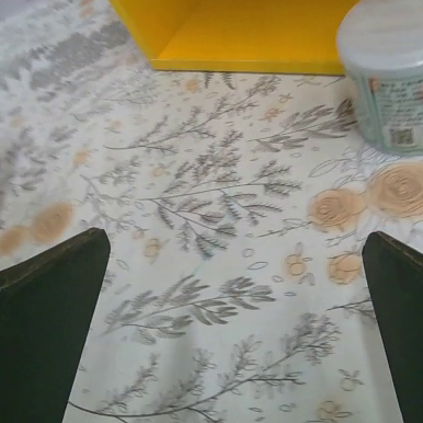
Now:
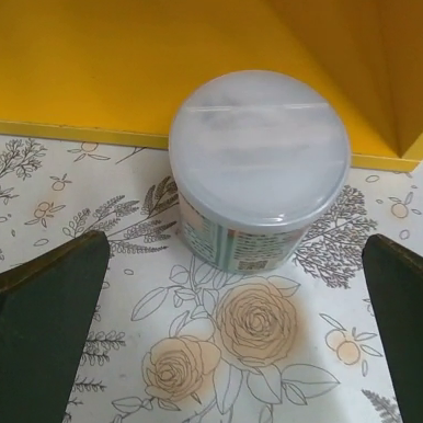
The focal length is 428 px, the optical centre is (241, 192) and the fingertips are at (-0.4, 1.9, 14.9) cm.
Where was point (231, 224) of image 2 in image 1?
[368, 71]
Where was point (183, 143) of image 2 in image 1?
[341, 26]
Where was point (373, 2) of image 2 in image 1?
out of view
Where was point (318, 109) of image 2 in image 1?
out of view
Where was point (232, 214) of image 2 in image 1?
[368, 62]
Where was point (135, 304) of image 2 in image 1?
[314, 167]
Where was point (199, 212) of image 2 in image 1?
[349, 70]
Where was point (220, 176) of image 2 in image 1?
[362, 42]
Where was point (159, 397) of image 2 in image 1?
[315, 222]
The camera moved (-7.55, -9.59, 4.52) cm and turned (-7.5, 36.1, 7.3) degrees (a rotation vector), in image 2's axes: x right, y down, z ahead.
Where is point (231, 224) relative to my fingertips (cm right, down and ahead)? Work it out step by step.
In image 1: (368, 71)
Lens distortion: small
Corrected for the turn = (368, 71) rotated by (7.5, -36.1, -7.3) degrees = (66, 3)
Disparity in y = 3 - 224 = -221 px
Pixels from centre = 3 - 192 = -189 px
Depth = (focal length × move down - pixels from centre × move ahead) / disparity = (428 × (-9.59) - (-189) × 4.52) / (-221) = (-4104.52 - (-854.28)) / (-221) = -3250.24 / (-221) = 14.7 cm
Right of the camera = (x - centre x) × depth / focal length = (231 - 241) × 14.7 / 428 = -0.3 cm
Down from the camera = (y - centre y) × depth / focal length = (224 - 192) × 14.7 / 428 = 1.1 cm
From the fingertips = (right, down, depth) - fingertips = (-0.3, 1.1, 14.7) - (-0.4, 1.9, 14.9) = (0.1, -0.8, -0.2) cm
Is that point where the fingertips would close? yes
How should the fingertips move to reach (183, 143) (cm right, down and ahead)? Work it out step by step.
In image 1: (341, 26)
Lens distortion: small
Corrected for the turn = (341, 26) rotated by (7.5, -36.1, -7.3) degrees = (27, -54)
Disparity in y = -54 - 143 = -197 px
Pixels from centre = -54 - 192 = -246 px
Depth = (focal length × move down - pixels from centre × move ahead) / disparity = (428 × (-9.59) - (-246) × 4.52) / (-197) = (-4104.52 - (-1111.92)) / (-197) = -2992.6 / (-197) = 15.2 cm
Right of the camera = (x - centre x) × depth / focal length = (183 - 241) × 15.2 / 428 = -2.1 cm
Down from the camera = (y - centre y) × depth / focal length = (143 - 192) × 15.2 / 428 = -1.7 cm
From the fingertips = (right, down, depth) - fingertips = (-2.1, -1.7, 15.2) - (-0.4, 1.9, 14.9) = (-1.7, -3.6, 0.3) cm
Is that point where the fingertips would close? no
